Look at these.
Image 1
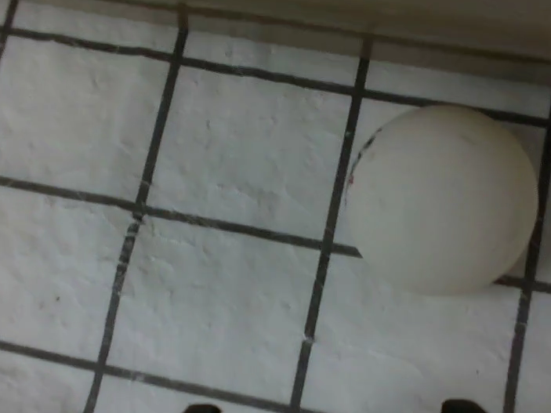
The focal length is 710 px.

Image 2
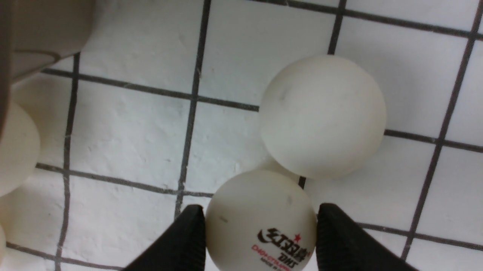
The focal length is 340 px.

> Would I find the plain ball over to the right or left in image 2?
right
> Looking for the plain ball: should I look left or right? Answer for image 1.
right
